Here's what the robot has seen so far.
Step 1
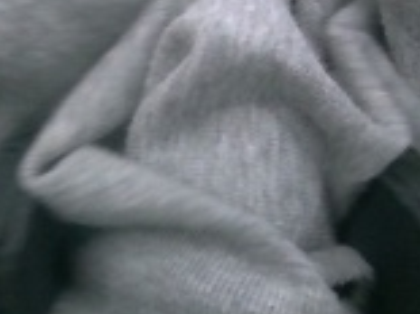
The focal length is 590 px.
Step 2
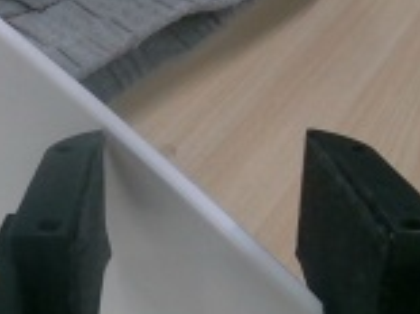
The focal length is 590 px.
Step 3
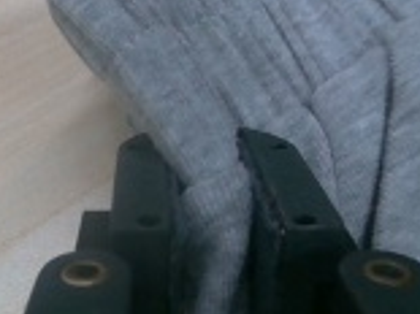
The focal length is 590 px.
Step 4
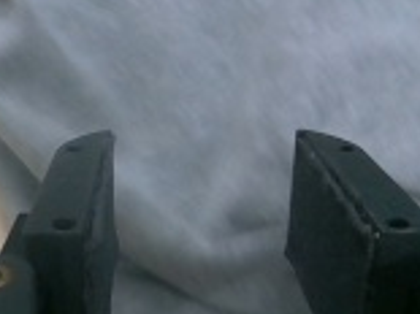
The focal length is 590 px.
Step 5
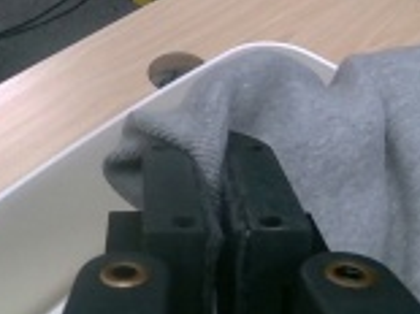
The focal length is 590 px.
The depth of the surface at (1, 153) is 0.400 m.
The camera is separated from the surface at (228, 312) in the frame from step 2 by 0.102 m.
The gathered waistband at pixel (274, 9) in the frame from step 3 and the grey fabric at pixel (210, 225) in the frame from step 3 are 0.058 m apart.
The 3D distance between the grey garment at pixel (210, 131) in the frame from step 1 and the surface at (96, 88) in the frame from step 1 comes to 0.019 m.
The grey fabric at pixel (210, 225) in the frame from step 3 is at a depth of 0.091 m.
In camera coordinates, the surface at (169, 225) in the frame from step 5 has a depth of 0.081 m.
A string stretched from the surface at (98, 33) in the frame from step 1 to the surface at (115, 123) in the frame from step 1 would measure 0.015 m.
